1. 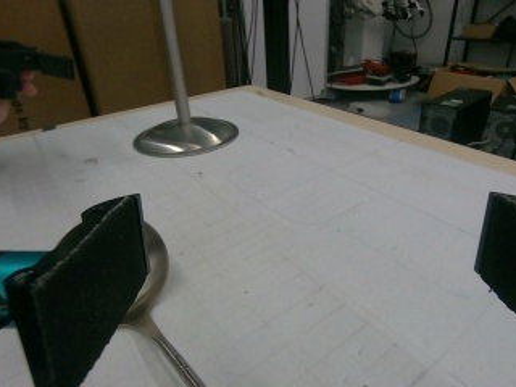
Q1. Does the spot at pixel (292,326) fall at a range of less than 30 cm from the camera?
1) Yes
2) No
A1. 1

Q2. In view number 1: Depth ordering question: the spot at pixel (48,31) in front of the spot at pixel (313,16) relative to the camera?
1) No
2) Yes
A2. 2

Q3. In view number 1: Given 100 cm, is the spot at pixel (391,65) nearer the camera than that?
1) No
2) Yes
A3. 1

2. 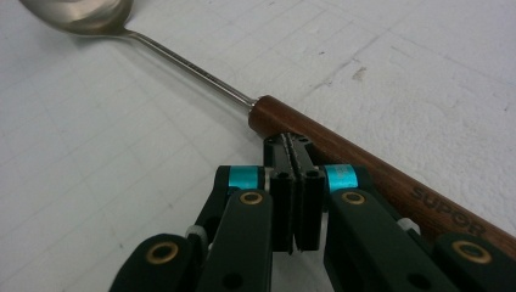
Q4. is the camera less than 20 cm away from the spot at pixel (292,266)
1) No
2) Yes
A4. 2

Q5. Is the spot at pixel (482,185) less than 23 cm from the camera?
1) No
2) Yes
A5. 2

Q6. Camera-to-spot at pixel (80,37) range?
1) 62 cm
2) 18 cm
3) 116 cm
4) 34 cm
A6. 2

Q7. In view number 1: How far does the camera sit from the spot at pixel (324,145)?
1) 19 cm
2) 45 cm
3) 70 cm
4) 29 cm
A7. 2

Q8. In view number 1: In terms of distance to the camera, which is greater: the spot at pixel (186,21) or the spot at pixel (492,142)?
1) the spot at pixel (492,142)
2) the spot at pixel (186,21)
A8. 2

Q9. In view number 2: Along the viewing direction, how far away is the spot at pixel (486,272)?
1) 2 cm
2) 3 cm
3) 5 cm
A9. 3

